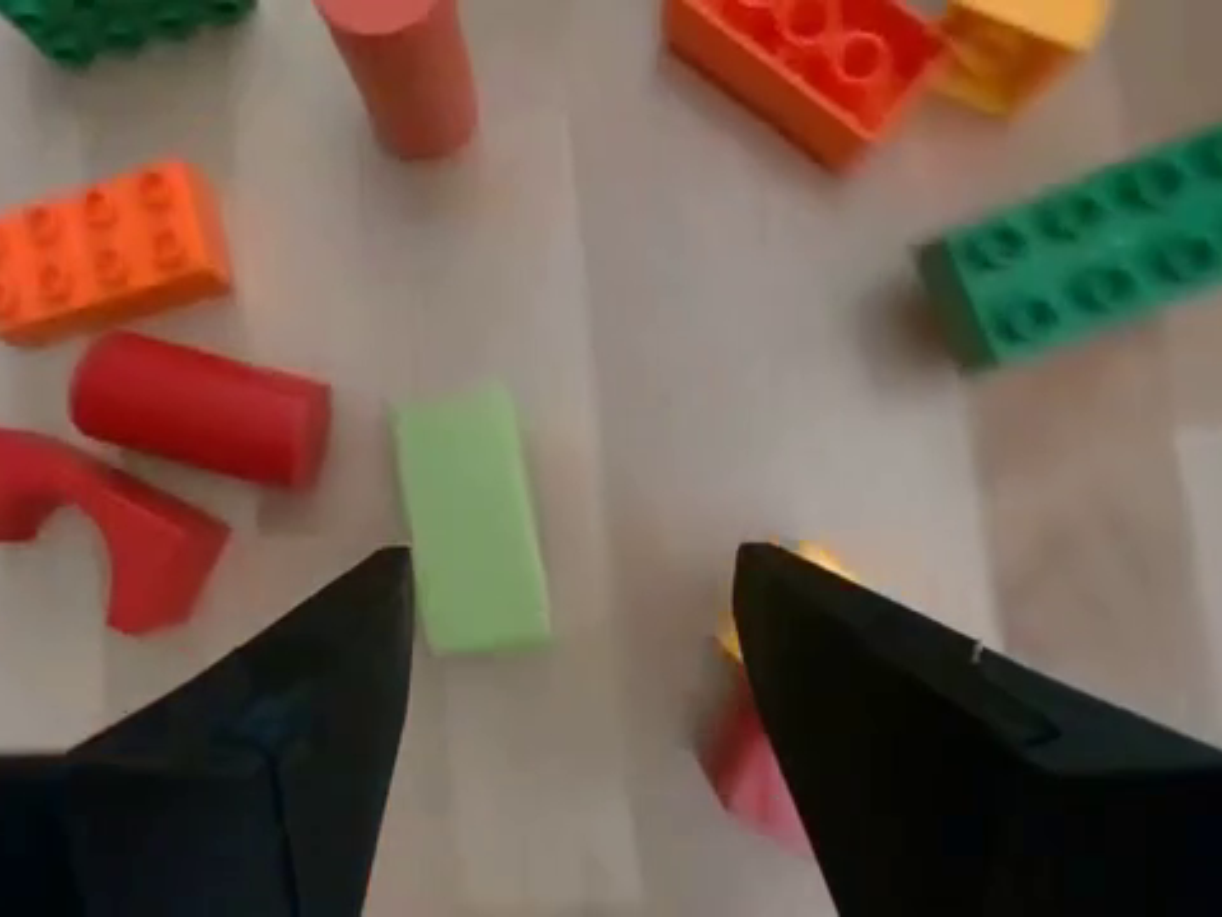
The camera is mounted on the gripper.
How broad is the red cylinder in cm?
2.8
length the red cylinder please
[cm]
6.2
Need depth of the light green block from the camera. [cm]
19.4
Give an estimate of the distance between the red cylinder located at (202, 406) and the red arch located at (154, 541). [cm]
3.4
From this vantage point, how far off is the red cylinder in cm?
20.1
Camera distance of the orange brick in cm?
21.4
What would you say the width of the light green block is in cm?
2.9
Any idea how far the orange brick located at (98, 248) is from the light green block located at (472, 518) in cm?
12.1
